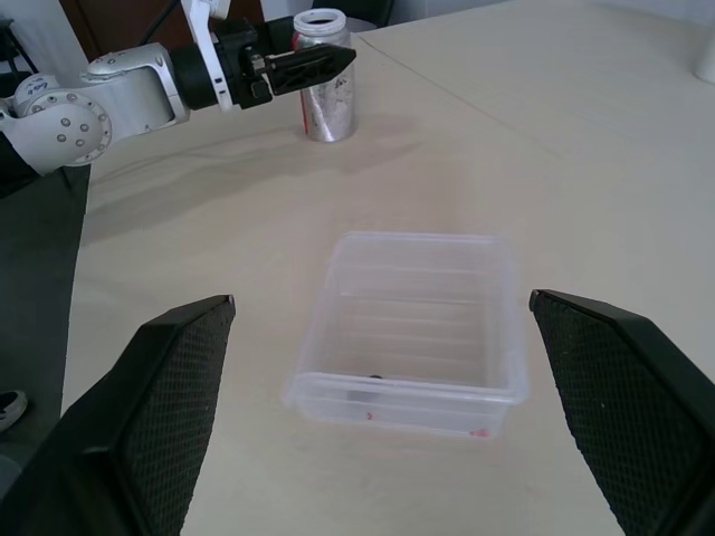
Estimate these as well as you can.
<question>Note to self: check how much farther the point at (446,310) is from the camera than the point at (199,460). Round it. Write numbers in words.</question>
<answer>seven inches</answer>
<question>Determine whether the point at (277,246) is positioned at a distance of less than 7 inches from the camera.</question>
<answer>no</answer>
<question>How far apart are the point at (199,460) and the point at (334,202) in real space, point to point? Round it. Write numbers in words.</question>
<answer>twelve inches</answer>
